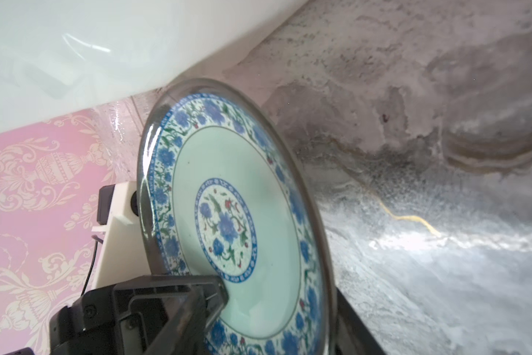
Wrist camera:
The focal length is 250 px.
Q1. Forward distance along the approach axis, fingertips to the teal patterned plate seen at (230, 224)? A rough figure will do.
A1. 4 centimetres

